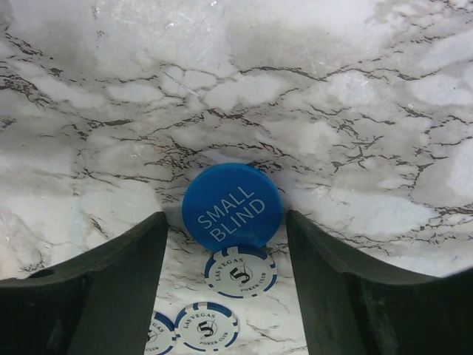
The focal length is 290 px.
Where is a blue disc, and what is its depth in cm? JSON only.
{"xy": [232, 205], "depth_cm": 14.3}
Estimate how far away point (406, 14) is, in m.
0.115
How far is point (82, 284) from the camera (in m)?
0.068
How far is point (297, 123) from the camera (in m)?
0.133
